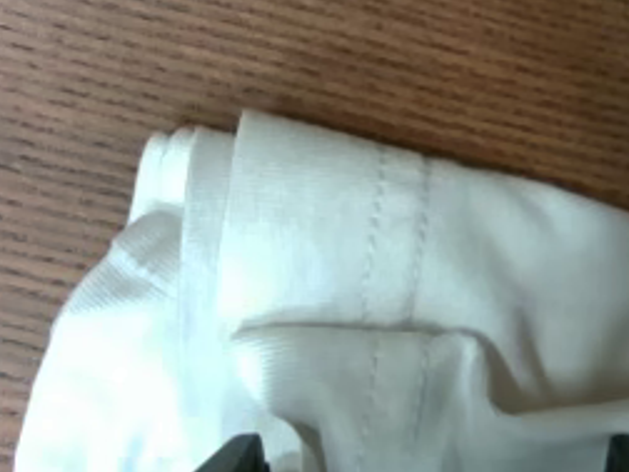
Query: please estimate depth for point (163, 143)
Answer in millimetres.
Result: 120 millimetres, roughly.
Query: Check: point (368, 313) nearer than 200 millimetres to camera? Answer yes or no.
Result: yes
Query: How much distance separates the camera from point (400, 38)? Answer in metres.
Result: Maybe 0.115 metres.
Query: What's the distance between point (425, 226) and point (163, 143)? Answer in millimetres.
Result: Roughly 39 millimetres in a straight line.
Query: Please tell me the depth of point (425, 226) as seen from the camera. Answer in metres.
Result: Close to 0.113 metres.
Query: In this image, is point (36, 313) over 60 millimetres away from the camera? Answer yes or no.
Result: yes
